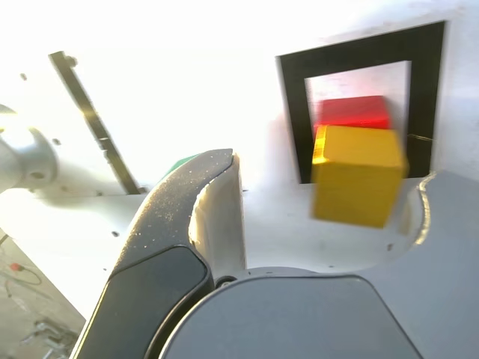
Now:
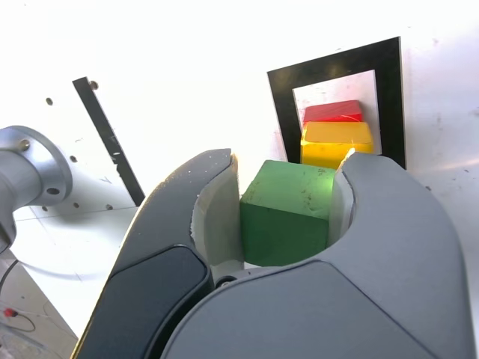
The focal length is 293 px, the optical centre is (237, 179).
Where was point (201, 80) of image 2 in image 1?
[198, 62]
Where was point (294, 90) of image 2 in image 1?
[307, 79]
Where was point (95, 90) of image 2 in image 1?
[73, 67]
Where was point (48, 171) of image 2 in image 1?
[29, 155]
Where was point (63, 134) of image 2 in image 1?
[43, 114]
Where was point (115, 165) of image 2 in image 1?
[103, 151]
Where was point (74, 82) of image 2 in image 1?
[50, 56]
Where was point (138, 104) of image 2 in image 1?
[125, 86]
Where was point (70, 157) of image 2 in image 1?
[53, 140]
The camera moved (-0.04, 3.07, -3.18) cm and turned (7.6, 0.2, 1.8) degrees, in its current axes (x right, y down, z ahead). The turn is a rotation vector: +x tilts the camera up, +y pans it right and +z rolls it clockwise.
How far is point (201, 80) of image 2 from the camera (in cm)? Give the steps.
Same point in image 1: (198, 62)
Lens distortion: small
Without the rotation = (198, 62) rotated by (-7.6, -0.2, -1.8) degrees = (196, 106)
Shift in y = 106 - 80 = 26 px
Pixels from centre = 106 - 179 = -73 px
Depth = (focal length × move down - pixels from centre × move ahead) / shift = (293 × 3.07 - (-73) × (-3.18)) / 26 = (899.51 - 232.14) / 26 = 667.37 / 26 = 25.7 cm
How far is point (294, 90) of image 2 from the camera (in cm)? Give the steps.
Same point in image 1: (307, 79)
Lens distortion: small
Without the rotation = (307, 79) rotated by (-7.6, -0.2, -1.8) degrees = (301, 119)
Shift in y = 119 - 90 = 29 px
Pixels from centre = 119 - 179 = -60 px
Depth = (focal length × move down - pixels from centre × move ahead) / shift = (293 × 3.07 - (-60) × (-3.18)) / 29 = (899.51 - 190.8) / 29 = 708.71 / 29 = 24.4 cm
